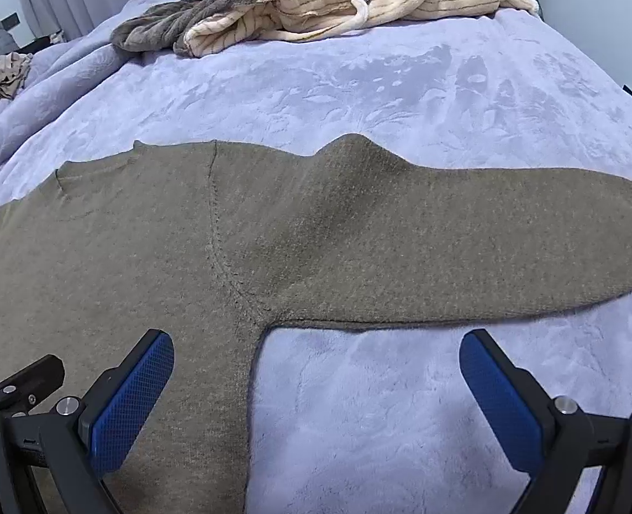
Query: I'm trying to tell which is farther from the camera, point [462, 508] or point [338, 184].
Result: point [338, 184]
Query: I'd like to know how much farther point [128, 142] is than point [188, 426] from where the camera is.
Result: 7.1 inches
Query: What distance separates point [372, 258] from point [435, 394]?
Result: 3.8 inches
Query: What's the length of the vector from point [188, 426] to point [338, 184]?
Result: 7.1 inches
Query: does the camera sit more than 4.7 inches from point [372, 258]
Yes or no?
Result: yes
Query: Distance from camera to point [586, 314]: does it exceed 10 inches? Yes or no?
Result: no
Query: Is the gap between the camera and point [435, 394] smaller than 4 inches? Yes or no?
Result: no
Query: Work out how far point [128, 142] is from point [586, 314].
Result: 18.4 inches
